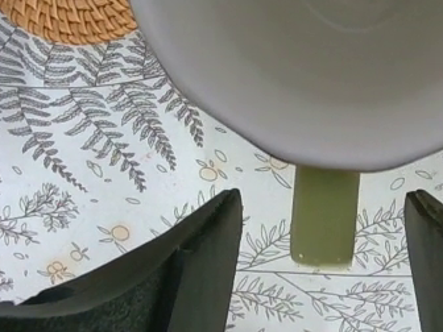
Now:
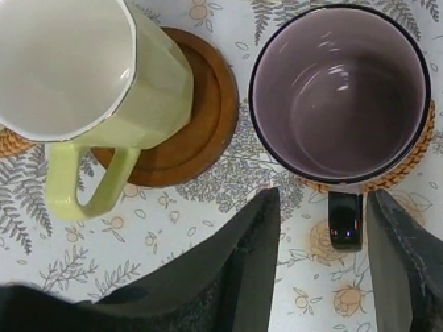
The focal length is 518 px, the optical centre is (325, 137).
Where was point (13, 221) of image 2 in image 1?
[113, 143]
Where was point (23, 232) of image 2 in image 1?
[130, 160]
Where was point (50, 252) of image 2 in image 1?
[176, 191]
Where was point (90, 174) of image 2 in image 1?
hidden
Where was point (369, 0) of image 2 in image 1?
out of view
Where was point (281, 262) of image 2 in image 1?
out of view
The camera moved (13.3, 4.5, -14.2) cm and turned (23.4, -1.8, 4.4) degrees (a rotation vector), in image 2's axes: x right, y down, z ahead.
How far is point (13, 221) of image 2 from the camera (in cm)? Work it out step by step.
Same point in image 1: (113, 143)
Lens distortion: small
With the camera's turn undone = (113, 143) rotated by (-23.4, 1.8, -4.4) degrees = (121, 385)
Disparity in y = 385 - 221 = 164 px
Pixels from centre = 385 - 137 = 248 px
Depth = (focal length × move down - pixels from centre × move ahead) / disparity = (518 × 4.5 - 248 × (-14.2)) / 164 = (2331 - (-3521.6)) / 164 = 5852.6 / 164 = 35.7 cm
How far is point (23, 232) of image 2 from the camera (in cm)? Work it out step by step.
Same point in image 1: (130, 160)
Lens distortion: small
With the camera's turn undone = (130, 160) rotated by (-23.4, 1.8, -4.4) degrees = (138, 404)
Disparity in y = 404 - 232 = 172 px
Pixels from centre = 404 - 137 = 267 px
Depth = (focal length × move down - pixels from centre × move ahead) / disparity = (518 × 4.5 - 267 × (-14.2)) / 172 = (2331 - (-3791.4)) / 172 = 6122.4 / 172 = 35.6 cm
